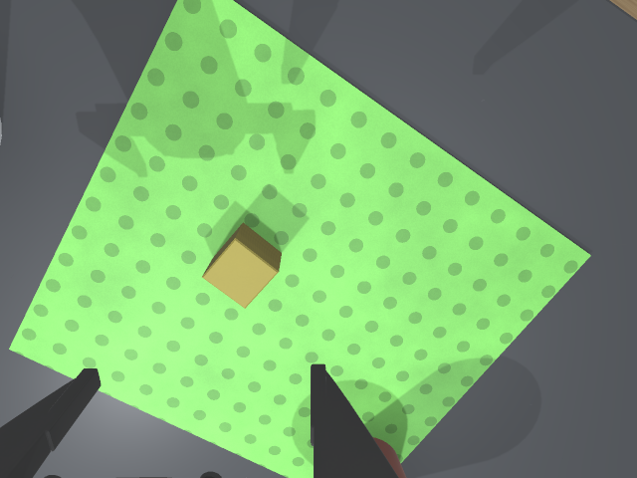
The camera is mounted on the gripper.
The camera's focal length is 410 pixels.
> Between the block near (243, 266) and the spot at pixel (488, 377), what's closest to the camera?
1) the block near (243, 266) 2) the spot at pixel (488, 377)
1
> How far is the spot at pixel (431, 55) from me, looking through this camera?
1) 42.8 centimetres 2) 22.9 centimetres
2
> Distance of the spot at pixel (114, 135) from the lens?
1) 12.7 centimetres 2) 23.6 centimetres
2
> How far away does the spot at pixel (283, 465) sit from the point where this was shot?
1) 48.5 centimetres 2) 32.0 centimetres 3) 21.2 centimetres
2
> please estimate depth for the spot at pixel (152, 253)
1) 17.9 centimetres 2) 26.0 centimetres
2
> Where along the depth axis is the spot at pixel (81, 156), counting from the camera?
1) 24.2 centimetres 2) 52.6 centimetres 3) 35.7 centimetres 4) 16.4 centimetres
1
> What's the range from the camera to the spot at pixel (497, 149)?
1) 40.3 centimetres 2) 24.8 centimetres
2
